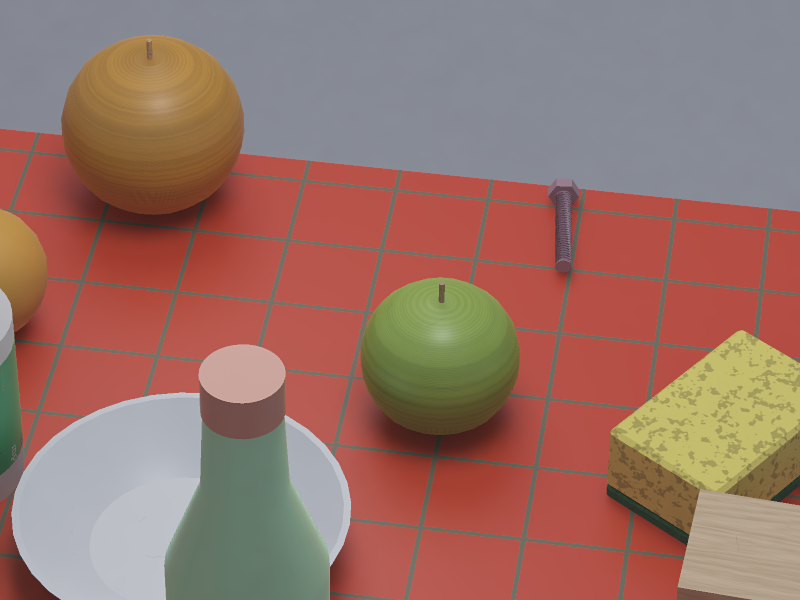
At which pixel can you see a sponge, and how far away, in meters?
[711, 436], 1.463 meters

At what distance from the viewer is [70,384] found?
1.539 metres

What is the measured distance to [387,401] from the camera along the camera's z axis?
1.491 meters

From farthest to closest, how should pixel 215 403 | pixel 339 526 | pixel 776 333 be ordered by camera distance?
pixel 776 333 → pixel 339 526 → pixel 215 403

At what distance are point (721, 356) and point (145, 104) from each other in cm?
28.6

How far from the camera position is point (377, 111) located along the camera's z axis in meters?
3.138

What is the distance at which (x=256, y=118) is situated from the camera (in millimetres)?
3129

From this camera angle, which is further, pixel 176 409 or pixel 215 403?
pixel 176 409

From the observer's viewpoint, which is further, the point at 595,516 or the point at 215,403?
the point at 595,516

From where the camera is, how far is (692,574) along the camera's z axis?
137.8 centimetres

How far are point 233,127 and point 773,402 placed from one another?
0.290 metres

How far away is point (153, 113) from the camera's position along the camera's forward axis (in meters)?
1.573

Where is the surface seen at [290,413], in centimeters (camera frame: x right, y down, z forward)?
(-4.8, 5.0, 152.7)

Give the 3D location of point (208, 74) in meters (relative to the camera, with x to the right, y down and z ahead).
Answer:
(-0.087, -0.103, 1.592)

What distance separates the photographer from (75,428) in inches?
58.37

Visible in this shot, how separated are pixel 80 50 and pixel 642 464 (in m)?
1.809

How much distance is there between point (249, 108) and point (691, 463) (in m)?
1.725

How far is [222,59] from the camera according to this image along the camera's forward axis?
3193 millimetres
